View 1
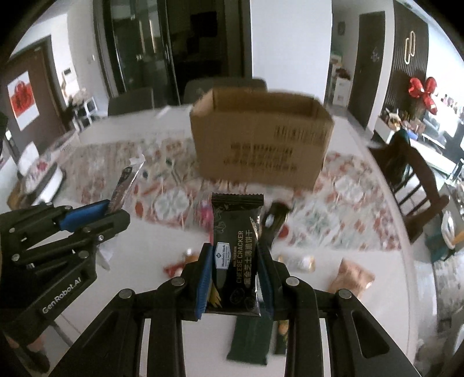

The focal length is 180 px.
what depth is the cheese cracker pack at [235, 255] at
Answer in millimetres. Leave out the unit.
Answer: 116
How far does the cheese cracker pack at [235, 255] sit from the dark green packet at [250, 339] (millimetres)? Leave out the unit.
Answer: 144
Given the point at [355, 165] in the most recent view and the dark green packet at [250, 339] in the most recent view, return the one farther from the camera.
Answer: point at [355, 165] in the most recent view
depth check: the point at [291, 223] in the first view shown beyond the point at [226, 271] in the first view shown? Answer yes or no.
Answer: yes
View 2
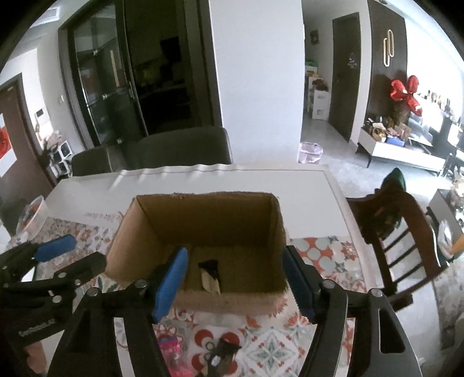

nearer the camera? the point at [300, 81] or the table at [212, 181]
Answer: table at [212, 181]
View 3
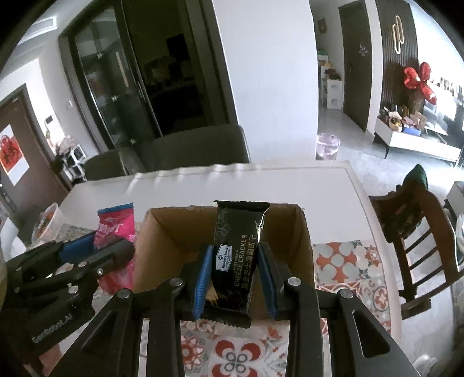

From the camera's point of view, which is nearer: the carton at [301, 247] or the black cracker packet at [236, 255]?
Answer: black cracker packet
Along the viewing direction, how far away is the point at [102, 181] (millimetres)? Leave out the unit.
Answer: 703
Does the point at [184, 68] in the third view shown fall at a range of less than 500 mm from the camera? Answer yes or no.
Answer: no
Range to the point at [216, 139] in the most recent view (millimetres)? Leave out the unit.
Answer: 577
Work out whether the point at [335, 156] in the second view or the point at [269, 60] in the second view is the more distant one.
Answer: point at [335, 156] in the second view
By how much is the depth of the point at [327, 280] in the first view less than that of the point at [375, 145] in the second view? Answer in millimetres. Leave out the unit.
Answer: 1267
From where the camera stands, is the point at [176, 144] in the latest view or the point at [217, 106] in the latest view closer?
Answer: point at [176, 144] in the latest view
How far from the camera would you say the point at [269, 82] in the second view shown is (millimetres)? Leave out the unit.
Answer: 991
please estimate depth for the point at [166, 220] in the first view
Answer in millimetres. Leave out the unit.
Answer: 302
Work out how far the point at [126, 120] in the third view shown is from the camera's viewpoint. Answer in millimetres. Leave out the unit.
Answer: 1365
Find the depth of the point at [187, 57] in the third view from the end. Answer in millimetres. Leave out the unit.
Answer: 1343
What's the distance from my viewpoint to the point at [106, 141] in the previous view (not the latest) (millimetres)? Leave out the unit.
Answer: 1482
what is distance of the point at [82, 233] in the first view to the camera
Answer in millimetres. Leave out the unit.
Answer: 72
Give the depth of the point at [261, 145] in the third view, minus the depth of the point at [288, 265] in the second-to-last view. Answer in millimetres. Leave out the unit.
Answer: 1227
